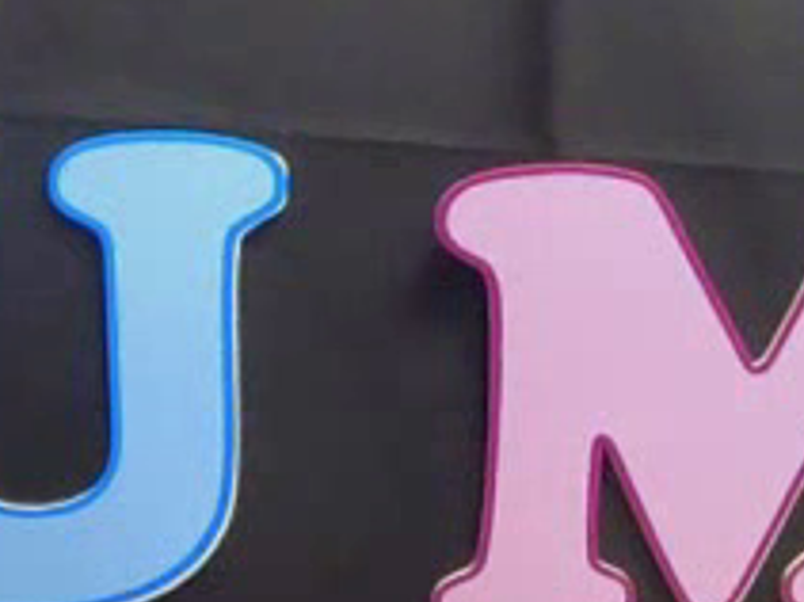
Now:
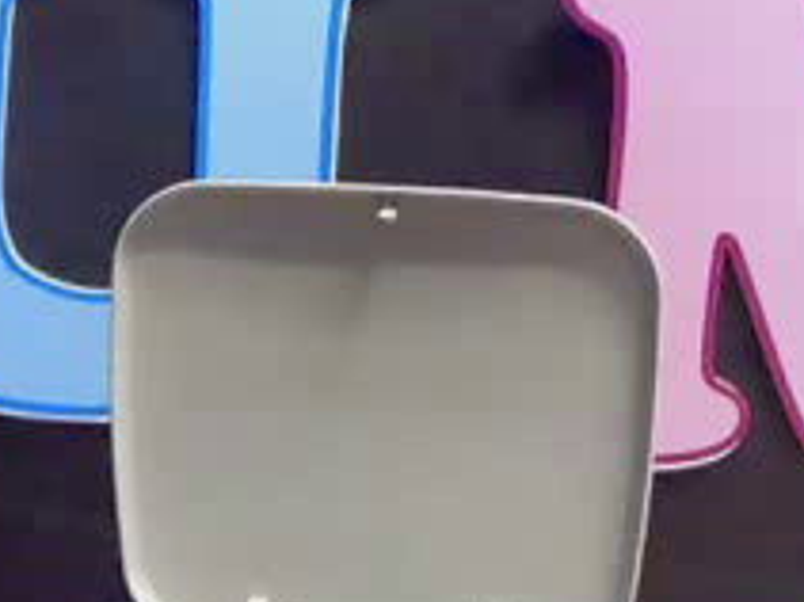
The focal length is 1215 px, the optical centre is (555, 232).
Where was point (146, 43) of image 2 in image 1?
[56, 285]
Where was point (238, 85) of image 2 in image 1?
[142, 323]
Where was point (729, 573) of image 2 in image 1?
out of view
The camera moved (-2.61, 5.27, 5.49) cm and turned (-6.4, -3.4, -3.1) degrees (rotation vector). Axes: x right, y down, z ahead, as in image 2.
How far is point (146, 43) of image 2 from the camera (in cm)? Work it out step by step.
Match in image 1: (56, 285)
Lens distortion: too large to triangulate
Depth by eye ~ 58.0 cm
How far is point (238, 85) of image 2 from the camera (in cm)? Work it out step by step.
Match in image 1: (142, 323)
Lens distortion: too large to triangulate
Depth by eye ~ 58.6 cm
